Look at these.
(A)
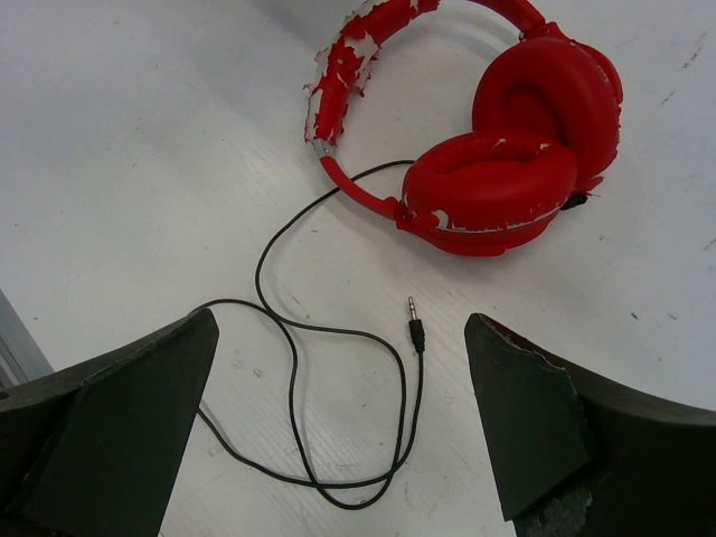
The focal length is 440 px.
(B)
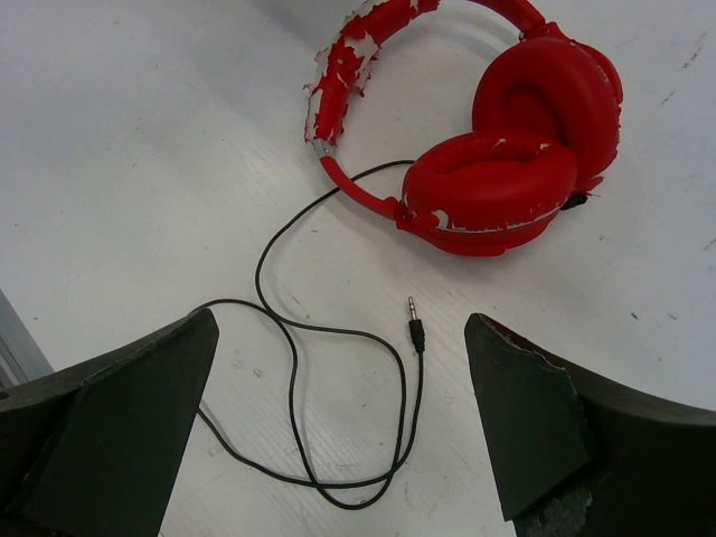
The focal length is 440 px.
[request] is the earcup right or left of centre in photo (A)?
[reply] Right.
